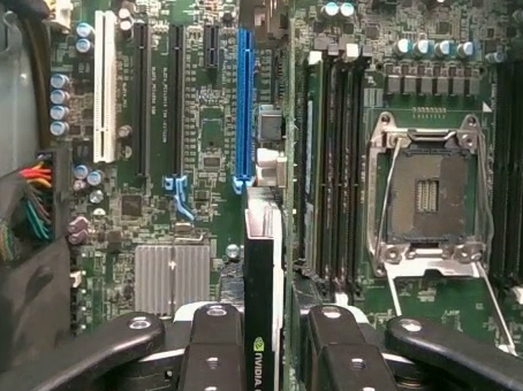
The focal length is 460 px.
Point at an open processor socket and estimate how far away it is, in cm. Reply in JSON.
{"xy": [429, 189], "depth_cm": 28.4}
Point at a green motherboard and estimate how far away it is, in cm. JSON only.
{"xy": [204, 143], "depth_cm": 27.5}
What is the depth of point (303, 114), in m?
0.28
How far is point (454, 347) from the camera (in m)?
0.09
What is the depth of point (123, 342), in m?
0.09
